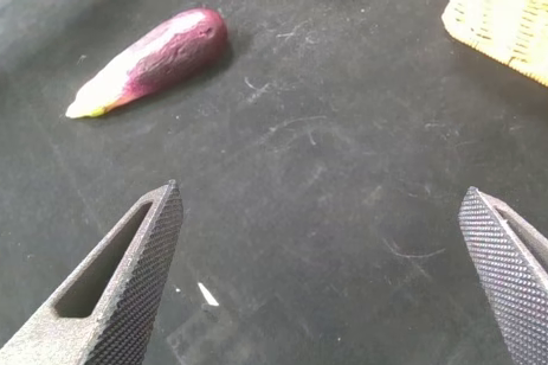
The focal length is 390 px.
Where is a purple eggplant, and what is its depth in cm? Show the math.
Pixel: (185, 43)
Endpoints: (131, 45), (158, 89)
Apparent span = √((158 − 131)² + (89 − 45)²) = 52 px
True span ≈ 4.2 cm
Depth = focal length × true span ÷ apparent span = 390 × 4.2 ÷ 52 = 31.5 cm
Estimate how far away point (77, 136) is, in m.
0.36
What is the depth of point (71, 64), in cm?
40.2
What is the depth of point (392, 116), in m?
0.28
